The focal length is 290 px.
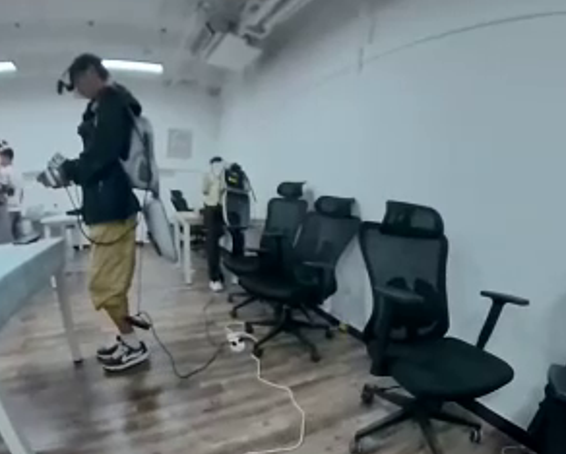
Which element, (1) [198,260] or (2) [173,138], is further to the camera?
(2) [173,138]

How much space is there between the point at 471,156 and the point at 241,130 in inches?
152.44

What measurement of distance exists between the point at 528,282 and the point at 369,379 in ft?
3.446

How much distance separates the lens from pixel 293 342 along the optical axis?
2.001m

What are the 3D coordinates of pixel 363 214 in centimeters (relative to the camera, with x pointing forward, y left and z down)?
(214.4, -57.8, -10.8)

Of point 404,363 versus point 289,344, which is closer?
point 404,363

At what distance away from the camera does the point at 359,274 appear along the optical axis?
217.9cm

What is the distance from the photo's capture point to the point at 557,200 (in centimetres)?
97.1

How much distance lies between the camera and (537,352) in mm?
920

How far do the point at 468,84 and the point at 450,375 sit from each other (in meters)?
1.549

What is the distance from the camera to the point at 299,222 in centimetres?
261.7

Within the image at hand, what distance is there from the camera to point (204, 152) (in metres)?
6.153

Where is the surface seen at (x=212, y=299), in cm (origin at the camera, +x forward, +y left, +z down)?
(287.2, 71.1, 68.3)

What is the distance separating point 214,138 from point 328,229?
467.7 cm

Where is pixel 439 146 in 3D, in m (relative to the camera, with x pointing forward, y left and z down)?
(1.602, -0.867, -0.514)

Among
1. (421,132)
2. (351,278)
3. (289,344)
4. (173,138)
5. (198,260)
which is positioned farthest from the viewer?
(173,138)

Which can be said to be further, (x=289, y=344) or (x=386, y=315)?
(x=289, y=344)

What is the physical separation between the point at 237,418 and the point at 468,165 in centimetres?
174.0

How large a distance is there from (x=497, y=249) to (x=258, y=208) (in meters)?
3.035

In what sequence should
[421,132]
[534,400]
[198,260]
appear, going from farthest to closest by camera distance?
[198,260] > [421,132] > [534,400]

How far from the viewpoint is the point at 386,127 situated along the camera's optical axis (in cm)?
200.7

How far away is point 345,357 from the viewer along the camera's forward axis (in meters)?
1.788

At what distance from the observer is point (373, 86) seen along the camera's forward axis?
2.168m
